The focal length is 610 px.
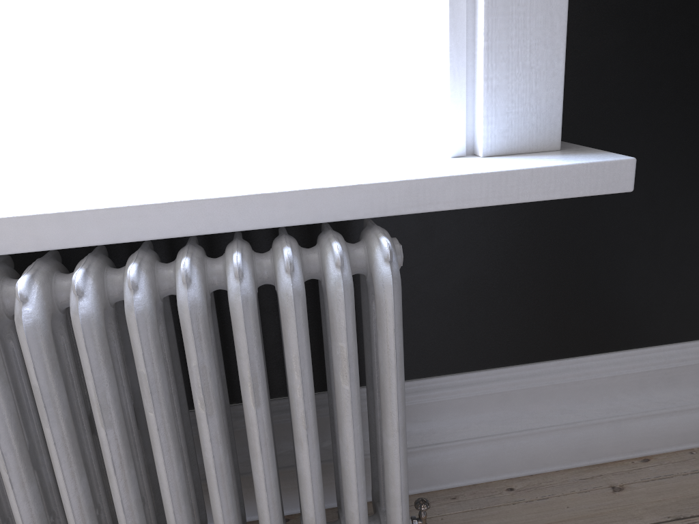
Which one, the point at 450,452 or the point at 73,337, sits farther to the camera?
the point at 450,452

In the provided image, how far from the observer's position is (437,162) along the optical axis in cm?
126

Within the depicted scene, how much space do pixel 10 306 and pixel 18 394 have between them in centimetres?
18

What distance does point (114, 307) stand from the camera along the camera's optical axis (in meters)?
1.11

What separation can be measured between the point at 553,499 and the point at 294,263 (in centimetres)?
103

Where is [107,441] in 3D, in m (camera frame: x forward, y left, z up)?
(1.06, 0.43, -0.29)

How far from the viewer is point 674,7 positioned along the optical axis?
4.54ft

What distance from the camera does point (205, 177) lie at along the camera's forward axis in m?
1.25

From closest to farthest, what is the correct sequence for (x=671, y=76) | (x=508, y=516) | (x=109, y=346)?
(x=109, y=346)
(x=671, y=76)
(x=508, y=516)

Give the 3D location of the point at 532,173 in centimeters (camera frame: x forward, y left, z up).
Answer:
(114, -34, 19)

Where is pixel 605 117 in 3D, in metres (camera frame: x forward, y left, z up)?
(1.44, -0.61, 0.37)

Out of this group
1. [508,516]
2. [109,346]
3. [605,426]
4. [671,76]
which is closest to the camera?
[109,346]

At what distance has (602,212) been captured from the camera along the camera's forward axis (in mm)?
1517

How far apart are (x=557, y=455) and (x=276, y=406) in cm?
80

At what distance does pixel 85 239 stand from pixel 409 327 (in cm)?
80

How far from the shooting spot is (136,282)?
39.6 inches

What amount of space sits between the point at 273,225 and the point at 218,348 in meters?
0.32

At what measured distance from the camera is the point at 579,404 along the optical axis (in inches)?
65.6

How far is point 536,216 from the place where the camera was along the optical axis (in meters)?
1.49

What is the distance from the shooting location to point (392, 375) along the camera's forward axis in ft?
3.68

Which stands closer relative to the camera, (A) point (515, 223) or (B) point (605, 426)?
(A) point (515, 223)

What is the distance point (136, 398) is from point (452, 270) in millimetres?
786

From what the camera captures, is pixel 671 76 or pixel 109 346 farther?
pixel 671 76
